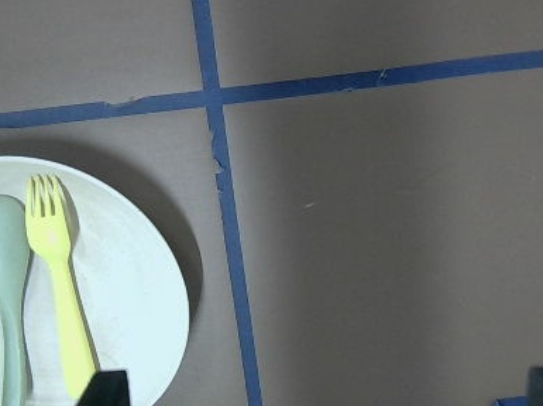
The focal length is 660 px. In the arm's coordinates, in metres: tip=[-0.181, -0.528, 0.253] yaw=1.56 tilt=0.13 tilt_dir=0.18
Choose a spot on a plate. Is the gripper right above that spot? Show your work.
Plate: at (126, 298)
Where the gripper would land: (296, 153)
Offset right in the picture: about -0.112 m
Offset up in the picture: about -0.094 m
Picture right, in the arm's axes = (cos(yaw), sin(yaw)) = (cos(1.56), sin(1.56)) = (0.011, 1.000)
Picture up, in the arm's axes = (-sin(yaw), cos(yaw)) = (-1.000, 0.011)
Move = offset right * picture right + offset up * picture up = -0.112 * (0.011, 1.000) + (-0.094) * (-1.000, 0.011) = (0.093, -0.113) m
Target = tip + move = (-0.181, -0.528) + (0.093, -0.113) = (-0.088, -0.641) m
Distance to move = sqrt(0.093^2 + (-0.113)^2) = 0.146 m
Lined up (within 0.02 m)? 0.146 >= 0.02, so no
